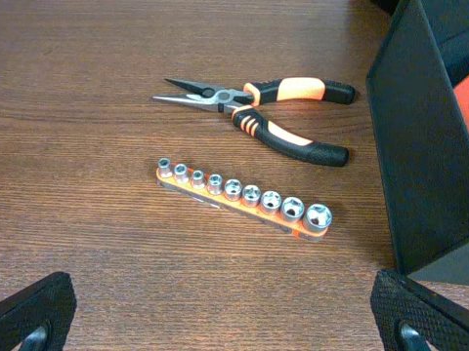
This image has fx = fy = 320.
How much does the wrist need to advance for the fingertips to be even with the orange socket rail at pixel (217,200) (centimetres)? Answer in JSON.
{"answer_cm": 11.5}

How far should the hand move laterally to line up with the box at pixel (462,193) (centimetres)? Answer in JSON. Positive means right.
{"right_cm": 10.7}

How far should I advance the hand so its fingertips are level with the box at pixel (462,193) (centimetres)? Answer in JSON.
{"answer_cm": 5.2}

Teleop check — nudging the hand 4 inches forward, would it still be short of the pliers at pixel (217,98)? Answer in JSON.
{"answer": true}

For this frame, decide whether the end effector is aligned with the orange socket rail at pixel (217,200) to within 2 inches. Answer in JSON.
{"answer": true}

